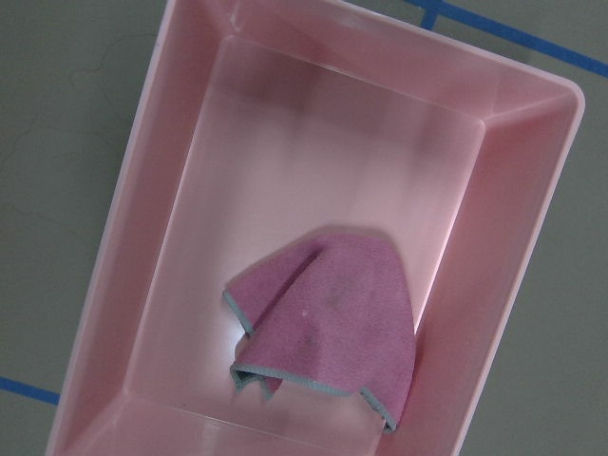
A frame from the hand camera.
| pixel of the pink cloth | (332, 313) |
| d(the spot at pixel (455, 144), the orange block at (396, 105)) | Not in view |
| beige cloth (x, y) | Not in frame |
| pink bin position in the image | (513, 247) |
